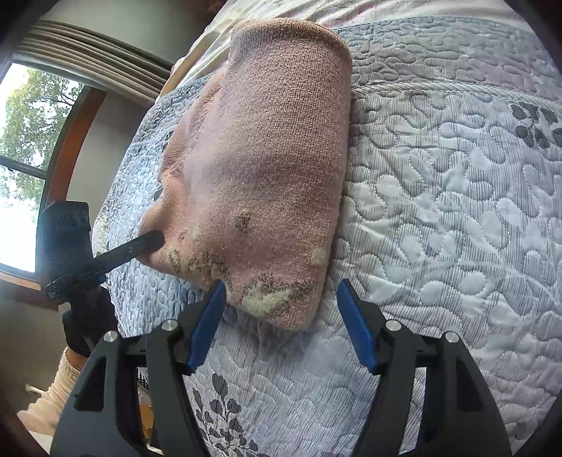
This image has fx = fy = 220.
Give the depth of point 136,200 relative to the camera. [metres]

0.439

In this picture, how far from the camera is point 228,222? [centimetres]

14.7

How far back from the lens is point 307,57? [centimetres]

12.8

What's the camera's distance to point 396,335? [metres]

0.068

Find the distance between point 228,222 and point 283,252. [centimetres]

4.4

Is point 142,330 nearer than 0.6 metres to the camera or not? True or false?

true

